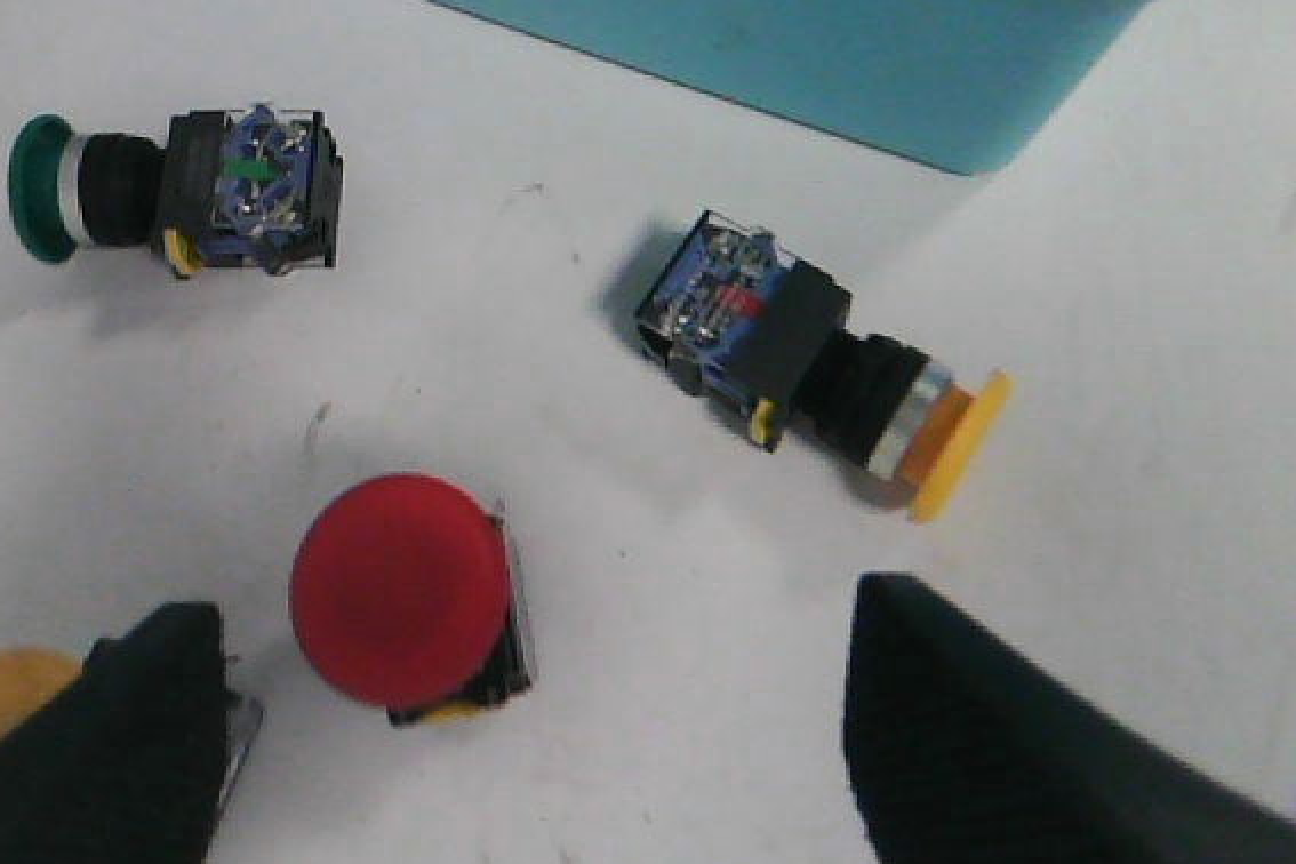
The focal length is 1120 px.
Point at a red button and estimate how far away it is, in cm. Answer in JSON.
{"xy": [401, 584], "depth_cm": 20.2}
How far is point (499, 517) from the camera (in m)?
0.278
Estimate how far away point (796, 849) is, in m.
0.250
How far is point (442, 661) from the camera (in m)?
0.197
